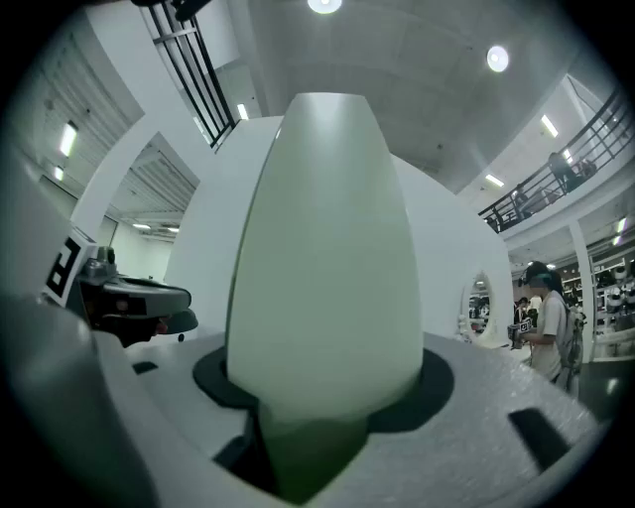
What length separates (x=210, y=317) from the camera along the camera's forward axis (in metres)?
1.002

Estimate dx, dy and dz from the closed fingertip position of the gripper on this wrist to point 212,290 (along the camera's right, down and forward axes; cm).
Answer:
(-88.0, 28.4, 97.1)

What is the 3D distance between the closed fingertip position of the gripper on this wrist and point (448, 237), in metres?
1.708

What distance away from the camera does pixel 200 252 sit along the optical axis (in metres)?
1.180

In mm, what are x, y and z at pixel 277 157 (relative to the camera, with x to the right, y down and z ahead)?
(-30, -66, 95)

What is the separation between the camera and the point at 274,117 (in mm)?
1870

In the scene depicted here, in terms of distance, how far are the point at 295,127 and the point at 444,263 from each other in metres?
1.566

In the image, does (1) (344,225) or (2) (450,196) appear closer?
(1) (344,225)

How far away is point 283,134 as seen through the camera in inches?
4.07

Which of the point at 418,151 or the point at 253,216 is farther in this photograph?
the point at 418,151

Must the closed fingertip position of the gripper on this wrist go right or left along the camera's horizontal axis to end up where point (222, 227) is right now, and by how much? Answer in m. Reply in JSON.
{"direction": "left", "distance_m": 0.890}

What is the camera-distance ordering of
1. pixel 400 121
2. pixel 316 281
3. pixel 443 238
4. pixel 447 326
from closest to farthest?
1. pixel 316 281
2. pixel 447 326
3. pixel 443 238
4. pixel 400 121

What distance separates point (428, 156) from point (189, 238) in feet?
18.348

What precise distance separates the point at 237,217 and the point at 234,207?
0.128 metres

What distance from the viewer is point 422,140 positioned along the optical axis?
295.2 cm

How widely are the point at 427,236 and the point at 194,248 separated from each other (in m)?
2.183

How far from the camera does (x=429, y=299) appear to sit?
102.3 cm

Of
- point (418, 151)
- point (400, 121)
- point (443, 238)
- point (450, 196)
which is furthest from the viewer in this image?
point (418, 151)

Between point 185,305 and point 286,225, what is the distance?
19.1cm

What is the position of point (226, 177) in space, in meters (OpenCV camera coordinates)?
(-1.039, -0.823, 1.435)

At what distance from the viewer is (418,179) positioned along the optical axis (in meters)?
1.446

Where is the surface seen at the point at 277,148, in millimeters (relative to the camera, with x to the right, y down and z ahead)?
(-31, -76, 97)

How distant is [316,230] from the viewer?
7.7 cm

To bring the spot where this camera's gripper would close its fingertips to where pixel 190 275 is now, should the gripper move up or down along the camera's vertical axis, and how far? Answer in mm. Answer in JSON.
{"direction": "down", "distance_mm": 178}

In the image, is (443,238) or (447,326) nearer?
(447,326)

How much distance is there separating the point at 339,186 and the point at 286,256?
56 millimetres

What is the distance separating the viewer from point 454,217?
4.242 ft
